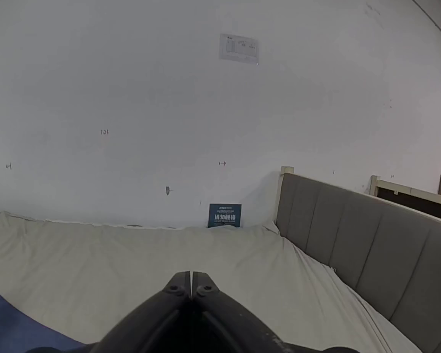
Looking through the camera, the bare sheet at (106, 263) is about 605 millimeters away.
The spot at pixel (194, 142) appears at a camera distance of 1064 millimeters.
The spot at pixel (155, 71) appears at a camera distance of 968 millimeters.
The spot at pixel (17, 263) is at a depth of 443 millimeters.
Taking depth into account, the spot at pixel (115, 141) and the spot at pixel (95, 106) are 210 millimeters apart.
